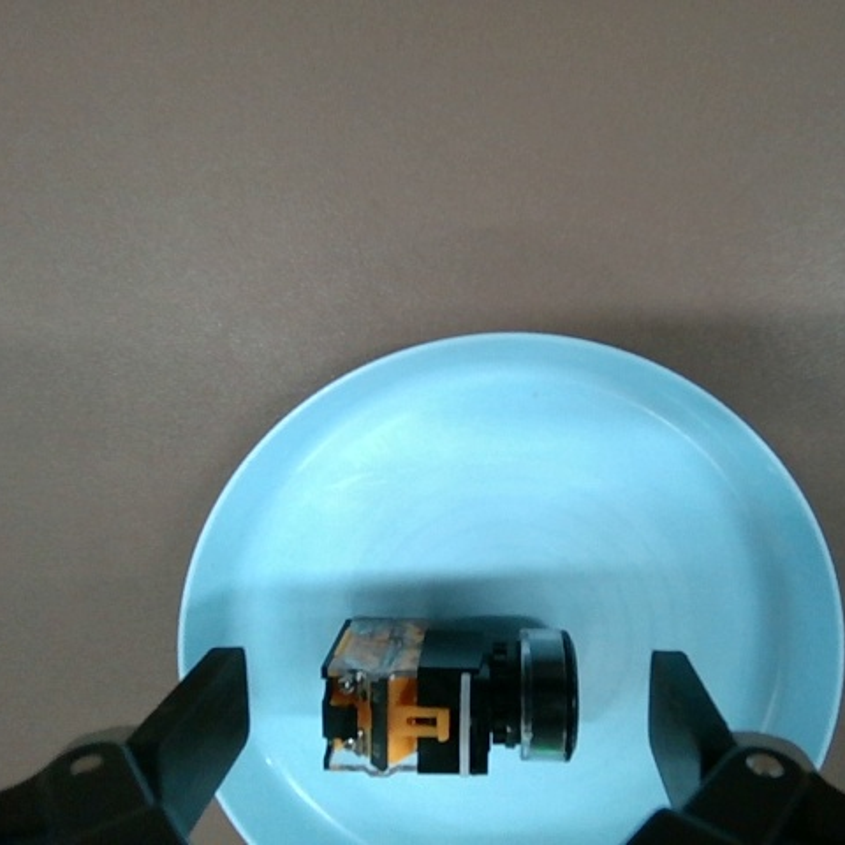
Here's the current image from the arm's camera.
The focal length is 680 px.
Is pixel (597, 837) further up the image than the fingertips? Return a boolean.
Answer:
False
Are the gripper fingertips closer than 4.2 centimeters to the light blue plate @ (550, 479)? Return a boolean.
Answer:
False
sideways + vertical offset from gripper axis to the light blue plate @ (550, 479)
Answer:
2.7 centimeters to the right, 4.5 centimeters up
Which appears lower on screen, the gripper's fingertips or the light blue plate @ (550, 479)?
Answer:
The gripper's fingertips
